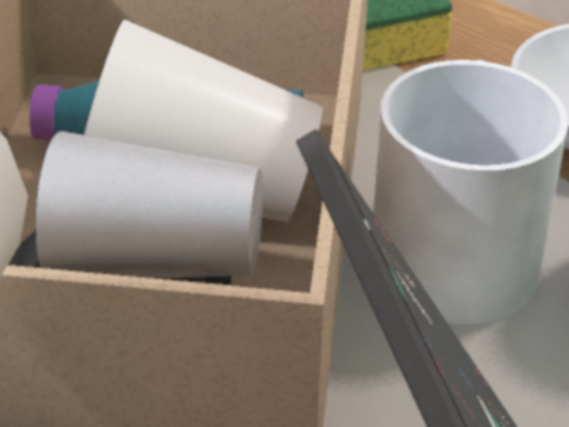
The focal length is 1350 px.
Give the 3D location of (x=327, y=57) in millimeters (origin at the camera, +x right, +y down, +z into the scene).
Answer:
(25, -89, 773)

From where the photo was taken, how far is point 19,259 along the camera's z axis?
606mm

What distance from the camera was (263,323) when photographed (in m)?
0.50

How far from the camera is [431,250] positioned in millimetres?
627

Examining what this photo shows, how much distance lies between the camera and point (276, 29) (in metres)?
0.76

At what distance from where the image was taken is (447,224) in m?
0.61

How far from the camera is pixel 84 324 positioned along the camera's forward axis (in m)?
0.51

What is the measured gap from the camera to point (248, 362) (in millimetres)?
513

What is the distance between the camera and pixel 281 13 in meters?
0.76

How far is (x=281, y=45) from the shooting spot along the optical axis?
0.77 metres
